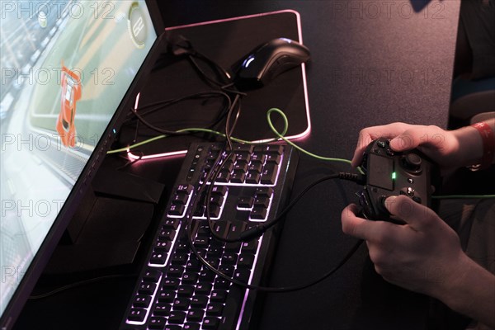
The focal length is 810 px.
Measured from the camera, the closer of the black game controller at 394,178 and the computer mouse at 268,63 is the black game controller.
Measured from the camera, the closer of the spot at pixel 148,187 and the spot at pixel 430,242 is the spot at pixel 430,242.
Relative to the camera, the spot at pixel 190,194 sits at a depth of 110.8 cm.
